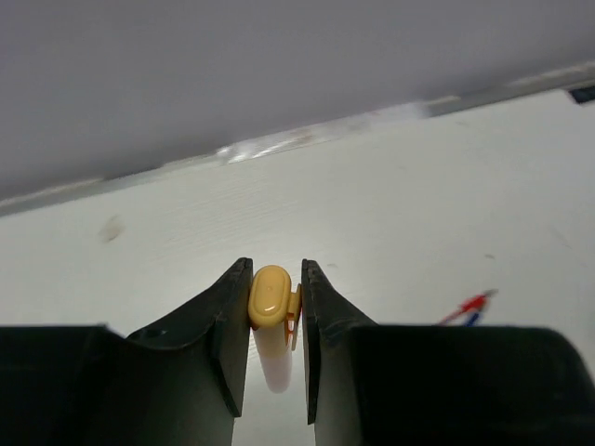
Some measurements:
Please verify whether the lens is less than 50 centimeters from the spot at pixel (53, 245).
Yes.
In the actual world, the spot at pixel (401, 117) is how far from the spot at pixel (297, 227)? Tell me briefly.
Approximately 23.8 centimeters.
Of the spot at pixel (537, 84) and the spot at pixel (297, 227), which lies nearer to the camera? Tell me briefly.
The spot at pixel (297, 227).
